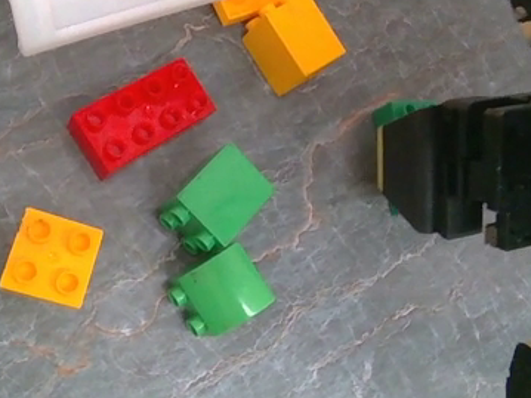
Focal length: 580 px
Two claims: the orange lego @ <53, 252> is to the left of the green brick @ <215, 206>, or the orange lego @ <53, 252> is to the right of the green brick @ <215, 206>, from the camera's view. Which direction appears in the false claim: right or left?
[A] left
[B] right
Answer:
B
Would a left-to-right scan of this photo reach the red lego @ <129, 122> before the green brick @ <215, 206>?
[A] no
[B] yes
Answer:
B
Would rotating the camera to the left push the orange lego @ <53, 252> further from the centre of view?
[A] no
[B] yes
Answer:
A
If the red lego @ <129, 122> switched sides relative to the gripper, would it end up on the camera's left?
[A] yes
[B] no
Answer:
B
